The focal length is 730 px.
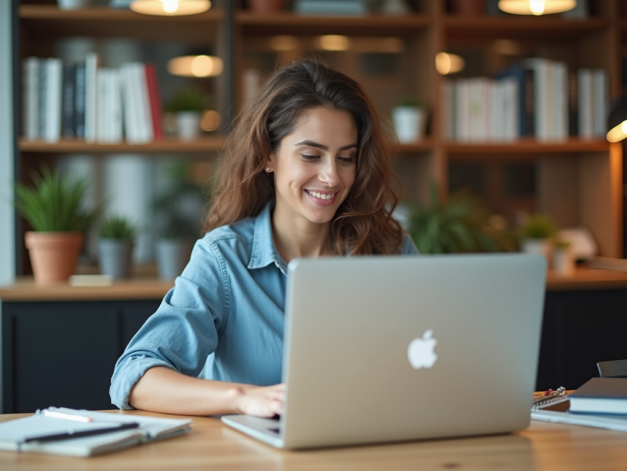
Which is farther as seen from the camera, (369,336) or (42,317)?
(42,317)

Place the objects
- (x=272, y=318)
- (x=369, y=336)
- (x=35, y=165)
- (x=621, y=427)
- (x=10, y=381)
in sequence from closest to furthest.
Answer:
(x=369, y=336), (x=621, y=427), (x=272, y=318), (x=10, y=381), (x=35, y=165)

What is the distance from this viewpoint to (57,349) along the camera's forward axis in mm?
2756

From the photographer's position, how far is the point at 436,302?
1.08 metres

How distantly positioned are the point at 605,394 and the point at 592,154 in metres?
2.51

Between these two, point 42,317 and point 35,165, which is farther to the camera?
point 35,165

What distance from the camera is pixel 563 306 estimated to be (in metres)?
3.01

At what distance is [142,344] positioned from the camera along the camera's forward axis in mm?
1482

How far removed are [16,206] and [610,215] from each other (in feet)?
8.74

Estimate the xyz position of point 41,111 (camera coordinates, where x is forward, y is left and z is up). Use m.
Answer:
(3.05, 1.15, 0.52)

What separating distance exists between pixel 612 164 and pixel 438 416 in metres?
2.64

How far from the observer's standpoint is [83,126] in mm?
3082

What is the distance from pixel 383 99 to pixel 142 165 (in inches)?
47.3

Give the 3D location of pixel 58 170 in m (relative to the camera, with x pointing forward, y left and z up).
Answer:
(3.33, 1.17, 0.30)

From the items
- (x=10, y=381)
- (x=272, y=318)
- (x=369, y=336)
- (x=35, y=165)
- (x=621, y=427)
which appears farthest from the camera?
(x=35, y=165)

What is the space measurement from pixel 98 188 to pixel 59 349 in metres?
0.91

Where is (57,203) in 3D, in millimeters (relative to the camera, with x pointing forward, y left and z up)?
(2924, 1032, 129)

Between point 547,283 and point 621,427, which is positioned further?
point 547,283

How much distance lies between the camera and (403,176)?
141 inches

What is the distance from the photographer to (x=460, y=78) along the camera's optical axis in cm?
360

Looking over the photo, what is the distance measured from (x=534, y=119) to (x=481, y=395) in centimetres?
246

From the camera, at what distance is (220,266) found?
1720mm

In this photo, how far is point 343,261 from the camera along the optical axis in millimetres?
1026
